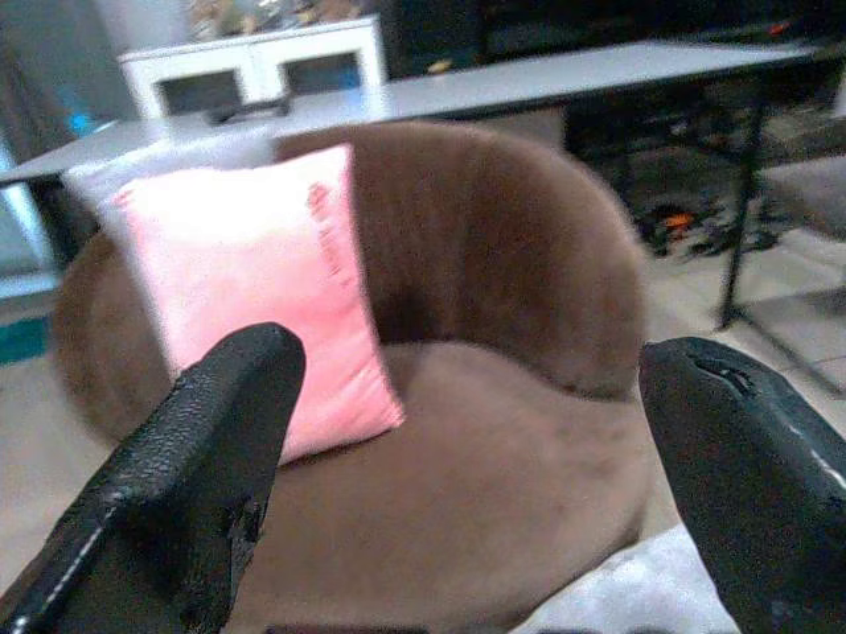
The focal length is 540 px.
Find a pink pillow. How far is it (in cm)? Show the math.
Pixel: (233, 250)
Endpoints: (158, 331), (365, 290)
Span in pixels = sqrt((365 - 158)**2 + (331 - 290)**2) = 211 px
Actual span ~ 25.3 cm
Depth = focal length * actual span / span in pixels = 540 * 25.3 / 211 = 64.7 cm
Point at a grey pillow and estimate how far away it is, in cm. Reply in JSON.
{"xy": [95, 184], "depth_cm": 68.9}
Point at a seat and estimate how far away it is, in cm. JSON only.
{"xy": [447, 522], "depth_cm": 60.6}
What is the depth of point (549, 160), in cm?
84.1
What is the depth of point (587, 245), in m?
0.737
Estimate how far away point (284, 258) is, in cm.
63.8
